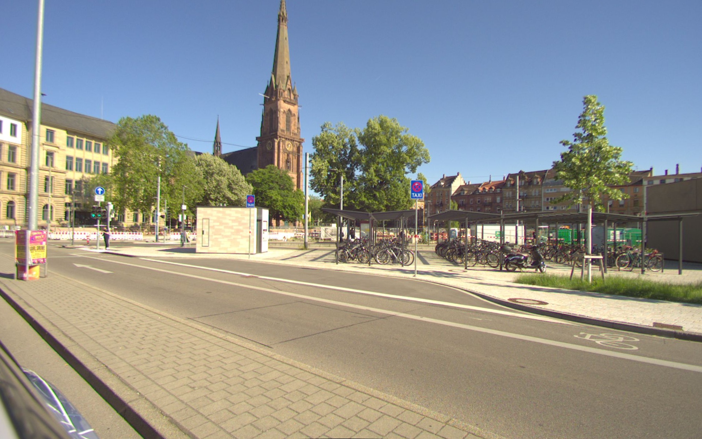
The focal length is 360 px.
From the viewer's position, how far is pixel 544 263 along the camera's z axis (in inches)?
594

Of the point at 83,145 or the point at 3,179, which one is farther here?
the point at 83,145

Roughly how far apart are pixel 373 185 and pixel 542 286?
153 ft

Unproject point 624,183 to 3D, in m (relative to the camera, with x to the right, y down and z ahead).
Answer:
(8.13, -0.98, 10.63)

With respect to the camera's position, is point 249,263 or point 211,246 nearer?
point 249,263

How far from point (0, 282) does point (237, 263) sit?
8483mm

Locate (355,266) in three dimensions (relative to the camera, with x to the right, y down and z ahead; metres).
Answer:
(0.47, 2.13, 16.57)

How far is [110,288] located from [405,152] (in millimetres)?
58739

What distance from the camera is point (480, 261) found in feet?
55.4

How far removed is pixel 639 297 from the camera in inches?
362

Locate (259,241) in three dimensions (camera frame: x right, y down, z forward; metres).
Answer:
(-5.55, 1.44, 23.56)

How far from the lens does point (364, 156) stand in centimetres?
6064

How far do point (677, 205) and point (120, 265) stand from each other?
30.1 meters

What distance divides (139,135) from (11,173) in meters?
20.5

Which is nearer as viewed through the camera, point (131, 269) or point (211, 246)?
point (131, 269)

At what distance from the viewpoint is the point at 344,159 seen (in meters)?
70.3

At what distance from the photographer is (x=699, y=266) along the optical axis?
17.7m

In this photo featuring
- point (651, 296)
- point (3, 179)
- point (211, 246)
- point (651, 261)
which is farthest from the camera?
point (3, 179)

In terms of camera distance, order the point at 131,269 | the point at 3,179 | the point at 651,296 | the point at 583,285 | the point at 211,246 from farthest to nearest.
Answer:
1. the point at 3,179
2. the point at 211,246
3. the point at 131,269
4. the point at 583,285
5. the point at 651,296

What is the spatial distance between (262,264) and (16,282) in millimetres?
8798

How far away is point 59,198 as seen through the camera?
218 ft

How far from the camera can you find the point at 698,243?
20.0 metres

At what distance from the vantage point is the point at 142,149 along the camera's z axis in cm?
6075
